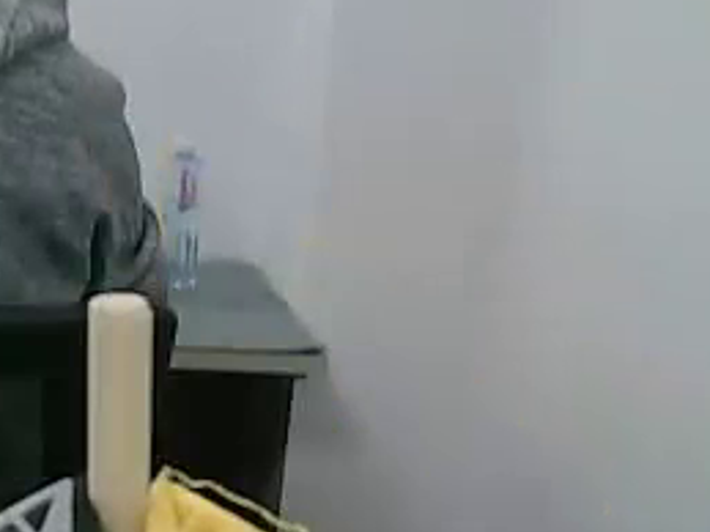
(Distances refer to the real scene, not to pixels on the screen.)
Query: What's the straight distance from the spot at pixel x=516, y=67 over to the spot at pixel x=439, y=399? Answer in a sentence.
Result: It's about 0.39 m.
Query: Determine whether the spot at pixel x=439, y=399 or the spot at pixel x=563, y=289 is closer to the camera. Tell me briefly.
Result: The spot at pixel x=563, y=289, by the look of it.
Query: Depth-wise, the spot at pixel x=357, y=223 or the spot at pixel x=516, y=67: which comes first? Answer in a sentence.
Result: The spot at pixel x=516, y=67 sits closer.
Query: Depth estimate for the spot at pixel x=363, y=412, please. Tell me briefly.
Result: Approximately 1.52 m.
